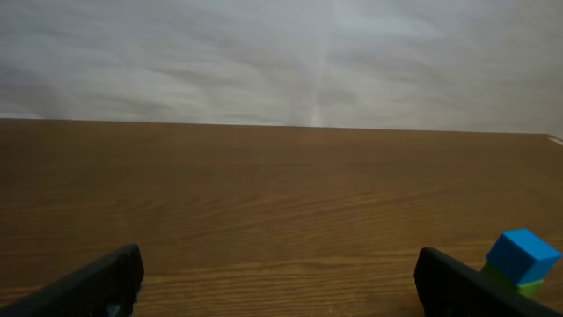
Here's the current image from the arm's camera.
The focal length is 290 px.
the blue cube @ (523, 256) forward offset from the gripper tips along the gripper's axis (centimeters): 8.5
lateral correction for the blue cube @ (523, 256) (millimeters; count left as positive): -166
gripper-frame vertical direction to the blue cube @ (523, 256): down
